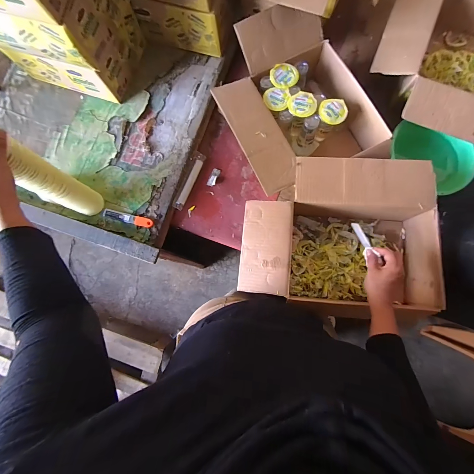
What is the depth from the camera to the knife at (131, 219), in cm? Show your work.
Edge pixels: (102, 213), (153, 224)
Actual size parallel to the image plane ≈ 15.5 cm
Size in pixels = √((153 − 102)² + (224 − 213)²) = 52 px
Focal length ≈ 240 px
Depth = focal length × actual size / size in pixels = 240 × 15.5 / 52 = 71.5 cm
